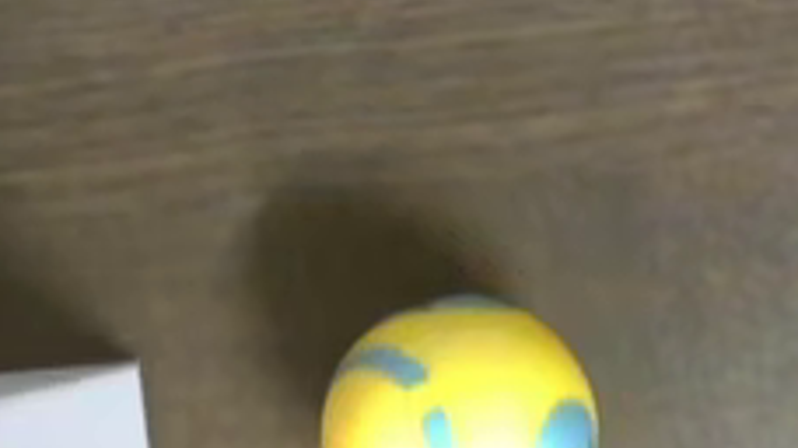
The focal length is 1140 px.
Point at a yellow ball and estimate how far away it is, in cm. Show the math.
Location: (460, 407)
Endpoints: (323, 437), (596, 437)
Span in pixels = 596 - 323 = 273 px
Actual span ~ 5.5 cm
Depth = focal length * actual span / span in pixels = 1140 * 5.5 / 273 = 23.0 cm
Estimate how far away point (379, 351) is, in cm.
22.8
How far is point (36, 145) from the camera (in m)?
0.276
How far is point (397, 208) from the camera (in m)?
0.272
